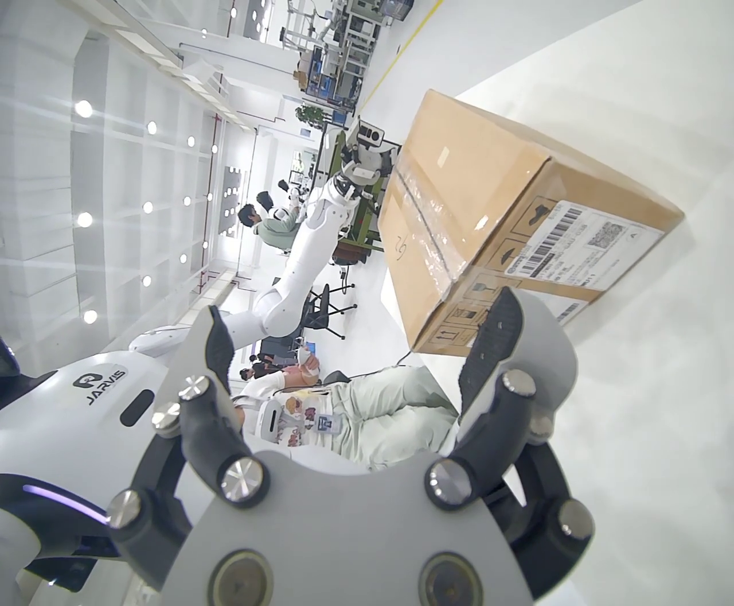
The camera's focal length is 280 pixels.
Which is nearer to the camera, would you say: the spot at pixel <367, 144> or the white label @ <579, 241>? white label @ <579, 241>
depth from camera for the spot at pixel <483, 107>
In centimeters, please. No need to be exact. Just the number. 54
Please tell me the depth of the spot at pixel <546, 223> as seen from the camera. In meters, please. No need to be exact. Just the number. 0.21
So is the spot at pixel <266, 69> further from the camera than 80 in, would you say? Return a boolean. True
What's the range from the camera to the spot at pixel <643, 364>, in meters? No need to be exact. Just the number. 0.22
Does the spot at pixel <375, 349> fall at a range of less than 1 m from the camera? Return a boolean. False
